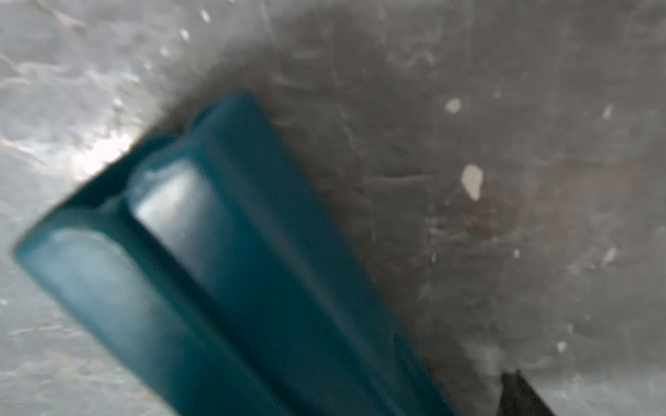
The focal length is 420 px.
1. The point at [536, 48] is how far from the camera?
About 62 mm
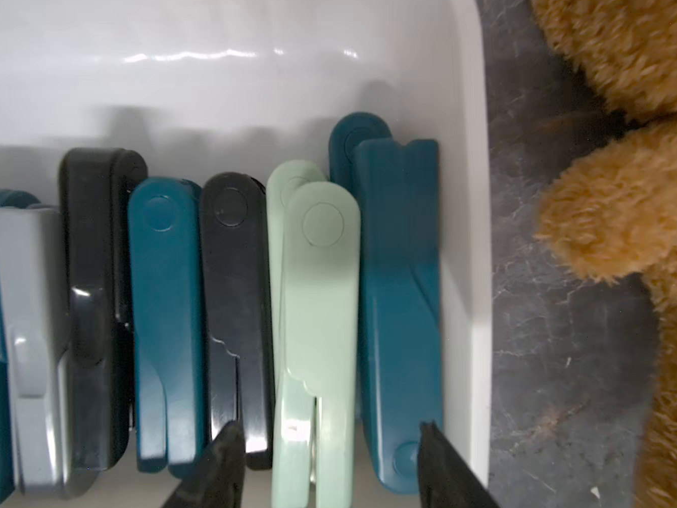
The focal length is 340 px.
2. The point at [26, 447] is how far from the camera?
About 159 mm
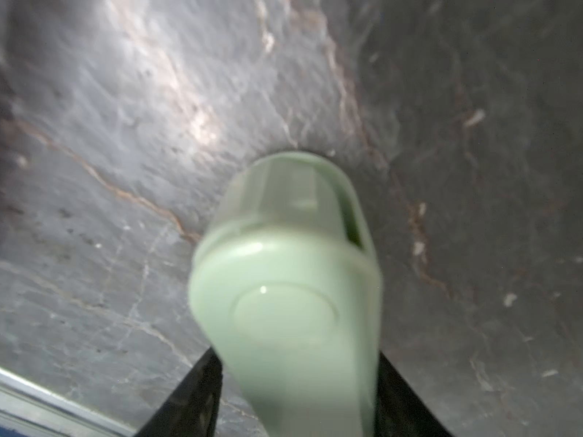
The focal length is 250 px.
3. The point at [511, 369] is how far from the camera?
About 98 mm
